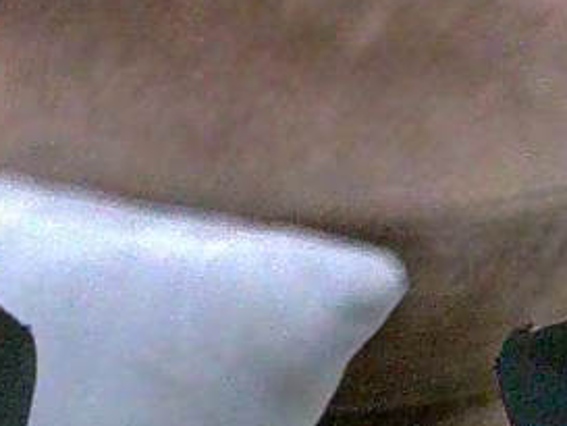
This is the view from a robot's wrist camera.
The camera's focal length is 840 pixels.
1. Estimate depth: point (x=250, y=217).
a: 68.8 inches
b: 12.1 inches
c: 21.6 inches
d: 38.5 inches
b
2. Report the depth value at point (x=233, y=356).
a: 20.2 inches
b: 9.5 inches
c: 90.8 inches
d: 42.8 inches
b
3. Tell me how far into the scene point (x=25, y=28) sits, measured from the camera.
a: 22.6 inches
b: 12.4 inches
b
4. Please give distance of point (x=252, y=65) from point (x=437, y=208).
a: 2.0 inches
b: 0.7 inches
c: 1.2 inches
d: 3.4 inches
d
